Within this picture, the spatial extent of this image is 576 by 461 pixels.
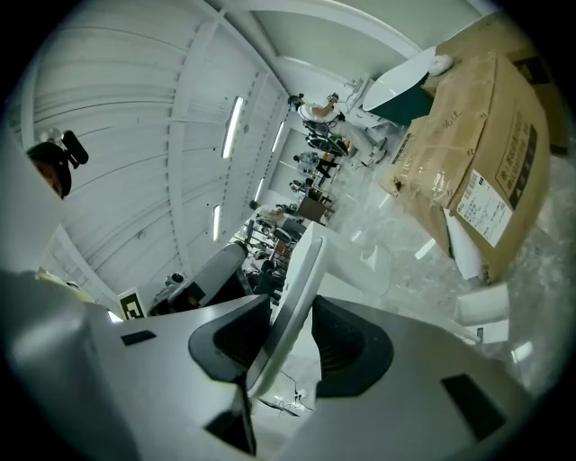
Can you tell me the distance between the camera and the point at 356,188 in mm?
2213

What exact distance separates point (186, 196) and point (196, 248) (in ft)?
5.647

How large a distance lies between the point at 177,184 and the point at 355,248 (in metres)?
2.718

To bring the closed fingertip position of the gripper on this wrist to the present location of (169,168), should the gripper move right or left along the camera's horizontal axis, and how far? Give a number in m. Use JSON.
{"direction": "left", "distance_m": 1.786}

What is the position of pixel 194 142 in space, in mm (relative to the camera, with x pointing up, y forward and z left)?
(1473, 1802, 1596)

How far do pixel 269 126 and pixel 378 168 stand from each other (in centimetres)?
386.2

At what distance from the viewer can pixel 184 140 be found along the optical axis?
1.596 meters

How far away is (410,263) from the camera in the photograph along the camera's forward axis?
30.11 inches

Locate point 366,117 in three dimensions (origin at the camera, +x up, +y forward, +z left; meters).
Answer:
(1.990, 1.810, -1.379)

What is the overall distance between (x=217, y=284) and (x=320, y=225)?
174.1 cm

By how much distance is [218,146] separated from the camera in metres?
2.430

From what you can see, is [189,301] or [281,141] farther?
[281,141]

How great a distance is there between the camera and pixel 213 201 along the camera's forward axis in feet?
10.969

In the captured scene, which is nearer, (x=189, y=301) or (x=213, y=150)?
(x=189, y=301)

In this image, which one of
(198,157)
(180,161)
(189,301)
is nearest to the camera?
(189,301)

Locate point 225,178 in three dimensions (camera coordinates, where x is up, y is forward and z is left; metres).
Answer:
(1.378, 3.368, 1.722)

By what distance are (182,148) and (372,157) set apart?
2.856 m

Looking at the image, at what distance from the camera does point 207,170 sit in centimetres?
251.6

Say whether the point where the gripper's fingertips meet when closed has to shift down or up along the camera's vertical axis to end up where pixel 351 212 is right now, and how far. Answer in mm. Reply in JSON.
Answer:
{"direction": "up", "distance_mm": 318}

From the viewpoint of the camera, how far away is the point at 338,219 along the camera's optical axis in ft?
8.056

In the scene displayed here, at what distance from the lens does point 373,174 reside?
5.881 feet

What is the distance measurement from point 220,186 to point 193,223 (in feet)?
3.989

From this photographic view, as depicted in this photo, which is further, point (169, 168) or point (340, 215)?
point (340, 215)

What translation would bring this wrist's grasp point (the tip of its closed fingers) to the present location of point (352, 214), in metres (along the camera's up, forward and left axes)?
(0.285, 1.910, -1.001)

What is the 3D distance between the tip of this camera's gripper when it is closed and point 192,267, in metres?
4.312

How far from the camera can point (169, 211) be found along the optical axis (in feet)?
6.492

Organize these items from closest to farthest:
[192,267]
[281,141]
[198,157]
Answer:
[198,157] → [192,267] → [281,141]
